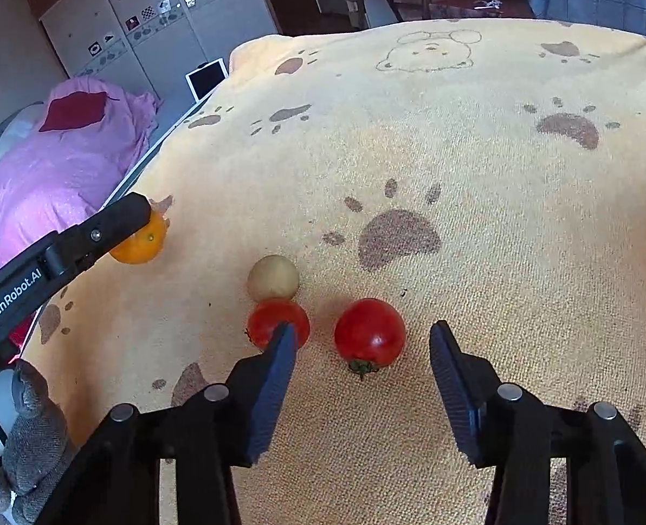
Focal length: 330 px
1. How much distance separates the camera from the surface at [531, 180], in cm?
~15.7 cm
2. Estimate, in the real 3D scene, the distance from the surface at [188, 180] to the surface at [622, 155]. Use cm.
~35.1 cm
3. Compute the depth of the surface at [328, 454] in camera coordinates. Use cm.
~12.4 cm
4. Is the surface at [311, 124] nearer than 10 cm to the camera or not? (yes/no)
no
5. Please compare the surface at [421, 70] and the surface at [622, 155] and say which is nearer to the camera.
the surface at [622, 155]
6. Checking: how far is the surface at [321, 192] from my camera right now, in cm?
~21.1 cm
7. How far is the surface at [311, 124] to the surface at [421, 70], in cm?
~12.1 cm
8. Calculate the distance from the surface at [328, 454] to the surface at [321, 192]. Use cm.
~15.3 cm
